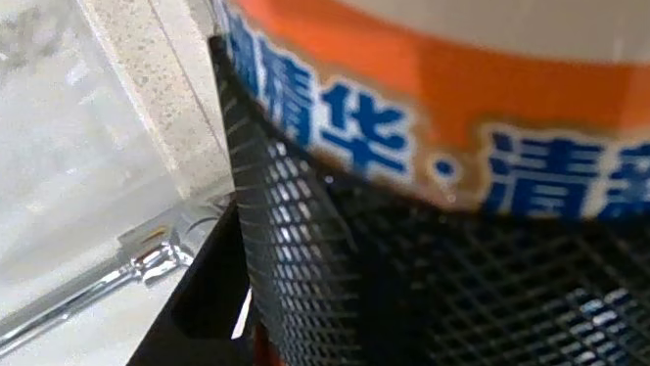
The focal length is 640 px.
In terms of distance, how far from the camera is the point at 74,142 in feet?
1.673

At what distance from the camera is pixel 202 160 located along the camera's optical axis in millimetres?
551

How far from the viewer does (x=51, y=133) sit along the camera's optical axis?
501 millimetres

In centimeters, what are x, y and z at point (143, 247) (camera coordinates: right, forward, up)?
(-13.2, 48.1, -4.7)

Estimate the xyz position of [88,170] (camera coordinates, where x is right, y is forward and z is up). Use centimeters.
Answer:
(-18.5, 51.8, 1.0)

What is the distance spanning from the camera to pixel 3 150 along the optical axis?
1.600ft

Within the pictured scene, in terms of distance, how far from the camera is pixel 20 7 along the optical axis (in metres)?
0.476

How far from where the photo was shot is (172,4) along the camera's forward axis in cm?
49.8

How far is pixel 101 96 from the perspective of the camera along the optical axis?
1.680ft

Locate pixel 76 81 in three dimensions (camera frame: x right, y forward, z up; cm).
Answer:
(-18.8, 50.2, 7.7)

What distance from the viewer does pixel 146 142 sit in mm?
533

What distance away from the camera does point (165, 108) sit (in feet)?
1.734
